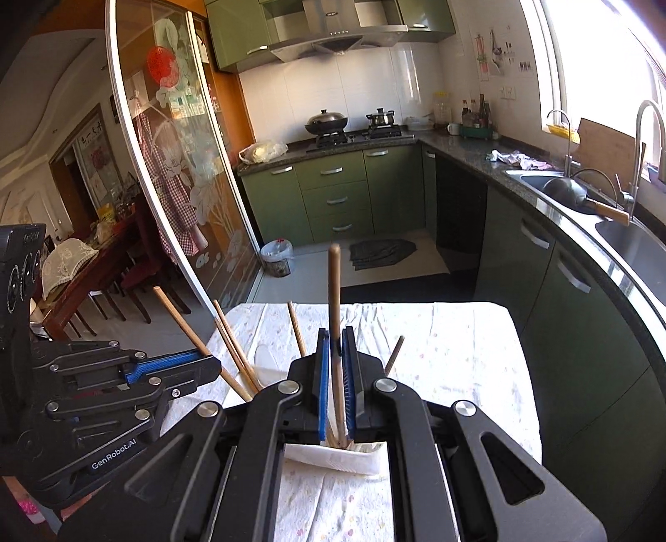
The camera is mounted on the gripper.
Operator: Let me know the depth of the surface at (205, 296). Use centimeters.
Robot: 117 centimeters.
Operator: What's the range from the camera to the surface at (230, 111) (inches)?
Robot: 62 inches.
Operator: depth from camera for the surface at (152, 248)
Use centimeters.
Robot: 143 centimeters.
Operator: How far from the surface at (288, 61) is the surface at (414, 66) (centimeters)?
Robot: 106 centimeters.
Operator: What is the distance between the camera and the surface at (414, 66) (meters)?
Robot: 1.54 meters.
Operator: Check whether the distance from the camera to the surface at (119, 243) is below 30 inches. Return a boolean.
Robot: False
